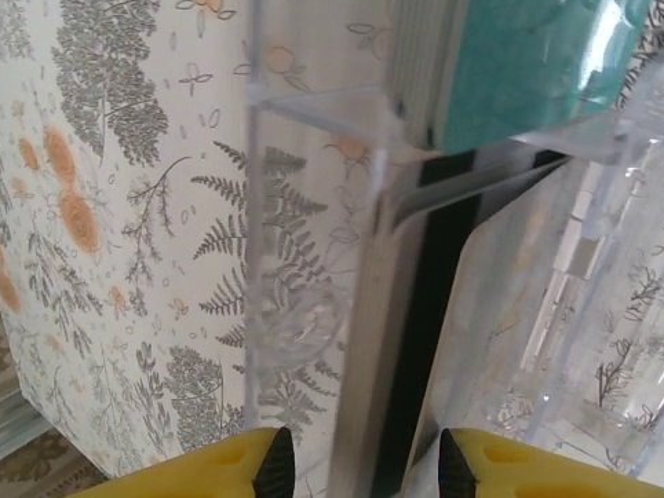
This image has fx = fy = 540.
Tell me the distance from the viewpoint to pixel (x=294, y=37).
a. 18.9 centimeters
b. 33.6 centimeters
a. 18.9 centimeters
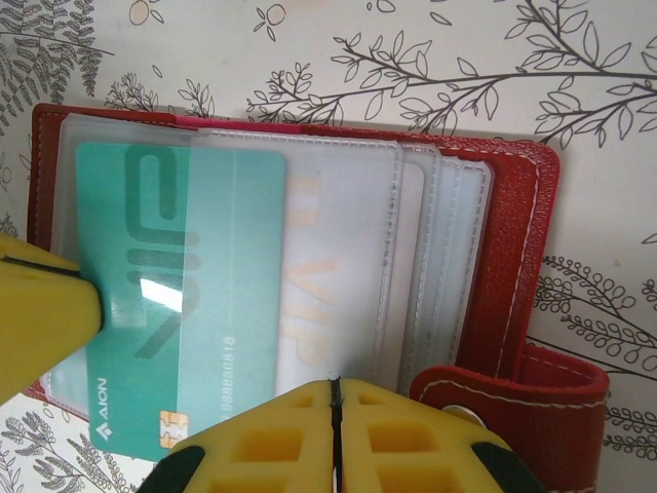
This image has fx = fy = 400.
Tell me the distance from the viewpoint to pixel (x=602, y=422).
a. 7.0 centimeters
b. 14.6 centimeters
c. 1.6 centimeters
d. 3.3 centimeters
a. 7.0 centimeters
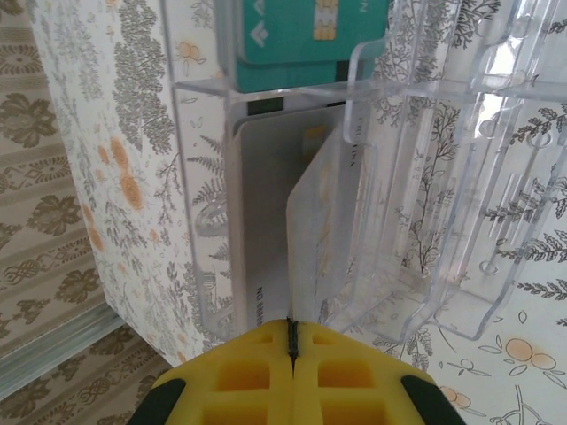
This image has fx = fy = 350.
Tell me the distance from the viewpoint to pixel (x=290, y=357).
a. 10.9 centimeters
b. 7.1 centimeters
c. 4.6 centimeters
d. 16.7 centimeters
b. 7.1 centimeters
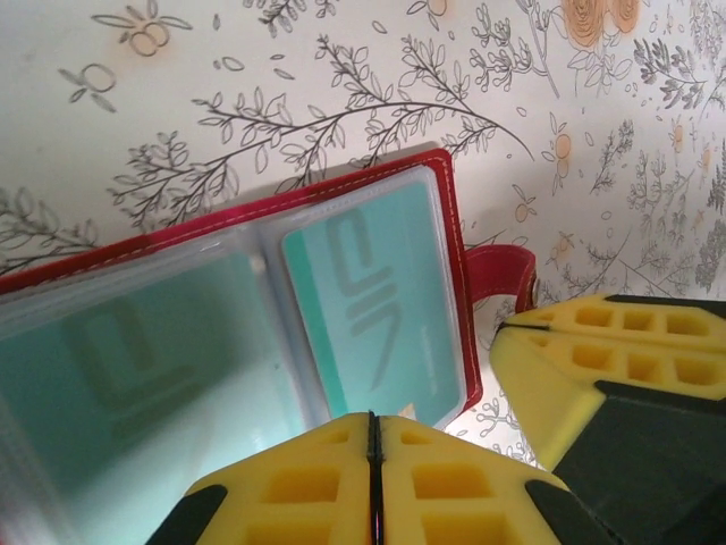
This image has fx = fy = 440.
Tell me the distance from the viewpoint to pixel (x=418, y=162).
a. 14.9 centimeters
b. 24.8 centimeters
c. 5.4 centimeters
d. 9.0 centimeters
a. 14.9 centimeters
